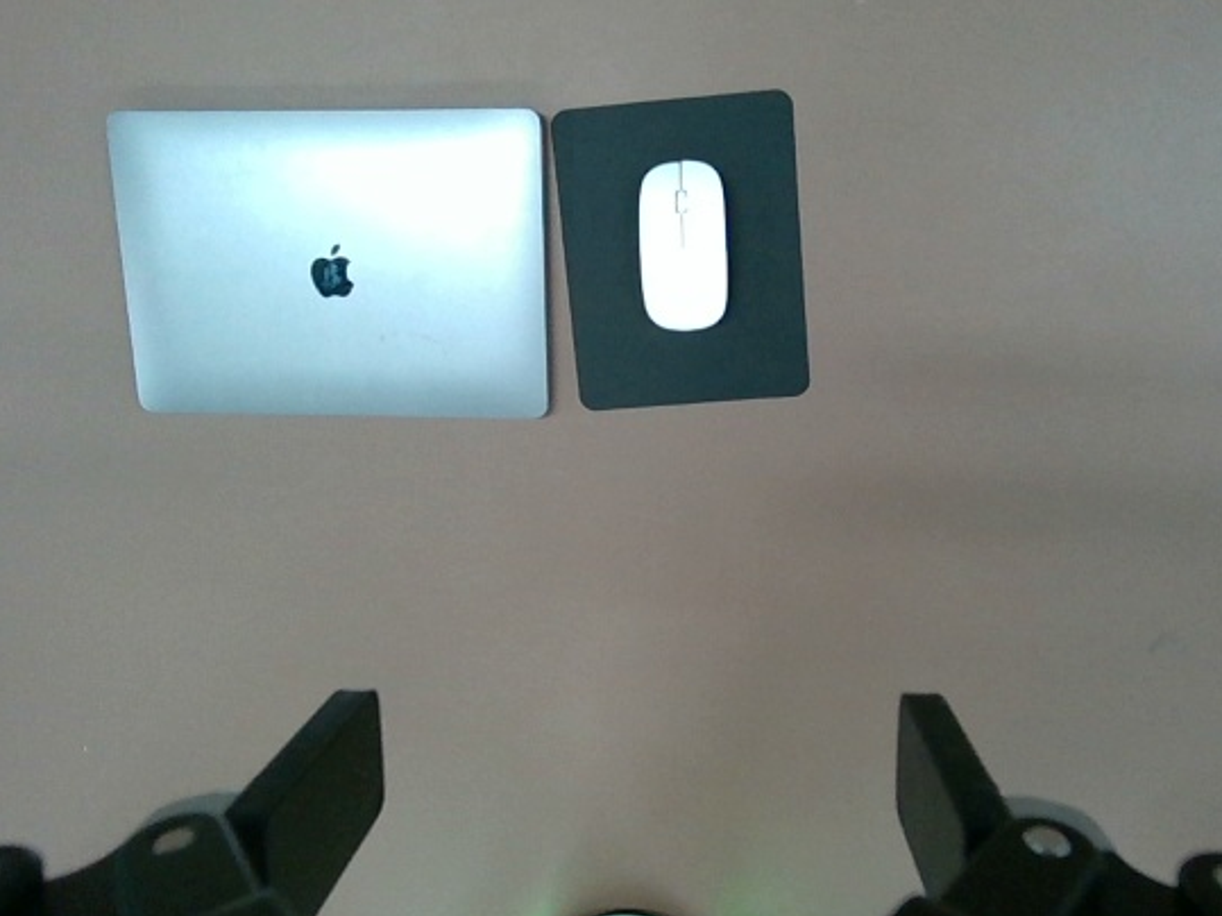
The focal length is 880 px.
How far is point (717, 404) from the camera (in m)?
0.631
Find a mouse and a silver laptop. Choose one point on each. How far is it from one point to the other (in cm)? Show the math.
Mouse: at (683, 209), depth ≈ 58.8 cm
Silver laptop: at (332, 261), depth ≈ 61.6 cm
Difference across the image ≈ 24.9 cm
Depth difference = 61.6 - 58.8 = 2.8 cm
Total distance = √(difference across the image² + depth difference²) = √(24.9² + 2.8²) = 25.1 cm
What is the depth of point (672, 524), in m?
0.649
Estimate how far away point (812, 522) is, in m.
0.644
